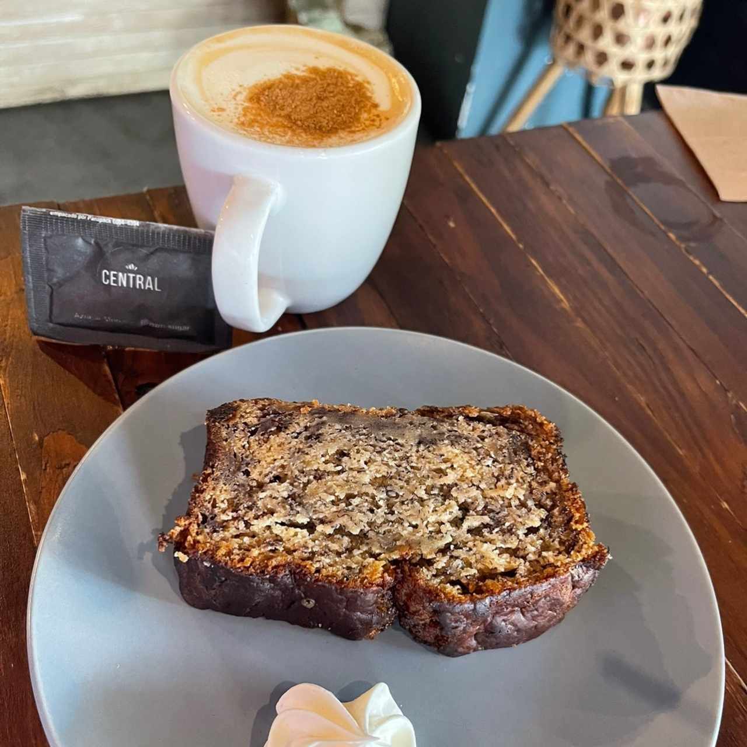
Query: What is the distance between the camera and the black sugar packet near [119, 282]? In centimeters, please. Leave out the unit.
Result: 38.2
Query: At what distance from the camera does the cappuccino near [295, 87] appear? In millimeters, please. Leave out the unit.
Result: 386
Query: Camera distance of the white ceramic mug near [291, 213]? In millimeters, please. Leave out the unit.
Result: 365
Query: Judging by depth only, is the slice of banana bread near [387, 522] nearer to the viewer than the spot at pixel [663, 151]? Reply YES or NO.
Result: YES.
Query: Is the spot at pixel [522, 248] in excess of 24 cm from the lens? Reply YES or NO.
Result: YES.
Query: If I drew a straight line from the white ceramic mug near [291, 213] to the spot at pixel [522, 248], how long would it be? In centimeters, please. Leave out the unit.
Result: 13.0
